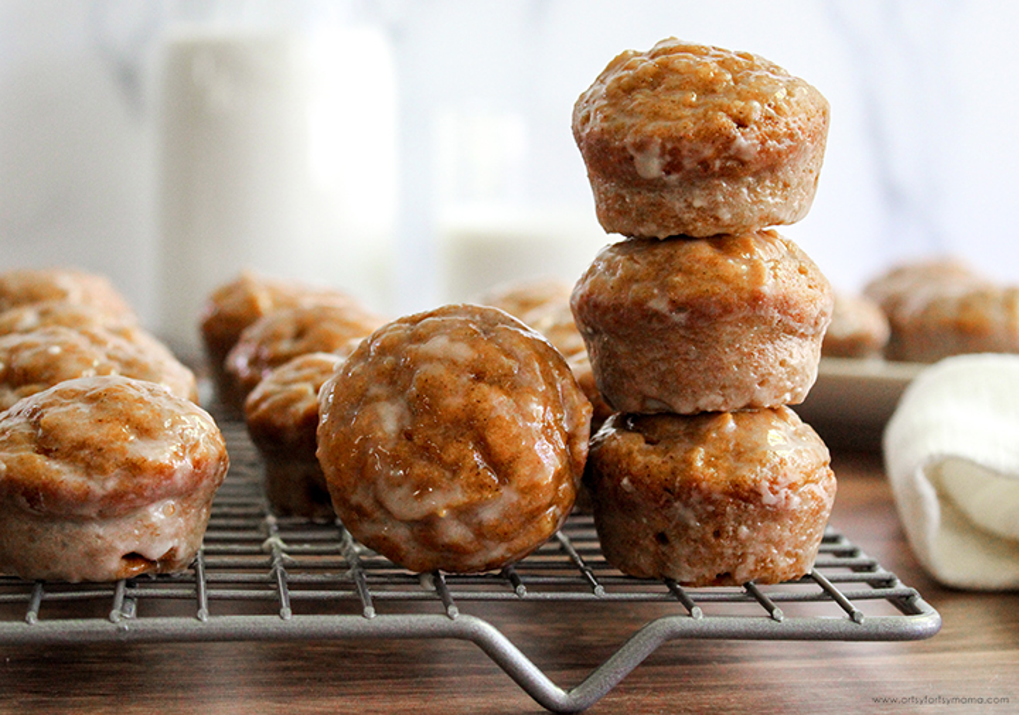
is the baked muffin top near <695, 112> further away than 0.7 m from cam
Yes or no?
no
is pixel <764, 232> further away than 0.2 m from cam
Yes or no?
yes
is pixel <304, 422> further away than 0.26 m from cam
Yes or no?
yes
